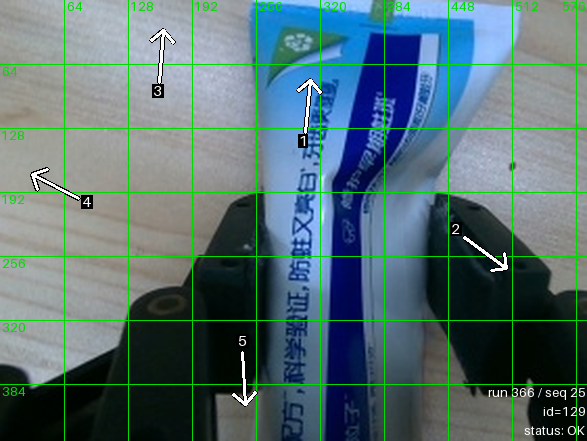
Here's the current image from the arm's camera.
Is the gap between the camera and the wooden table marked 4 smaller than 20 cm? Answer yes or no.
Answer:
yes
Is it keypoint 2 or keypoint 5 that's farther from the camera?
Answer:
keypoint 5
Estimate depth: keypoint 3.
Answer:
11.5 cm
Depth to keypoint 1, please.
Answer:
8.5 cm
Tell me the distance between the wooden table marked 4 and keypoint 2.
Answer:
10.6 cm
